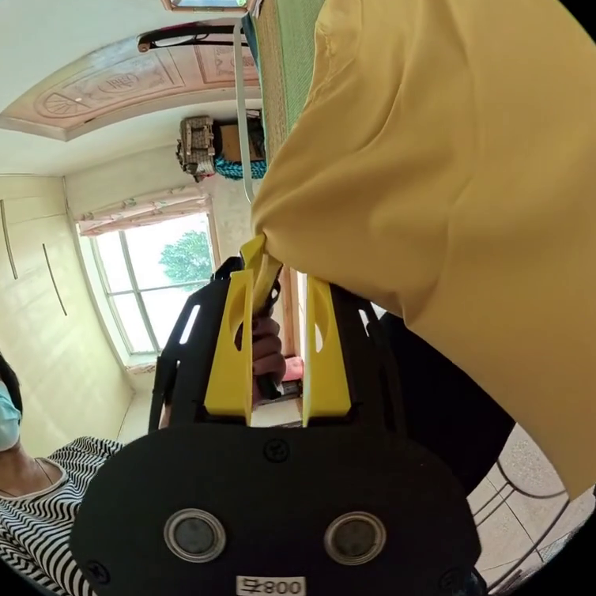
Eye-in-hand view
- Point column 113, row 246 is how far from the camera, in m?
- Approx. 2.37 m.
- camera to point column 149, row 145 distance pls
(in m)
- Approx. 1.75 m.
- Please tell me the depth of point column 224, row 200 as seen from the camera. (in m)
- Approx. 2.38 m.
- is point column 148, row 292 behind point column 127, row 171 depth-wise
- Yep.
- the depth at point column 110, row 322, in m?
- Approx. 2.75 m.
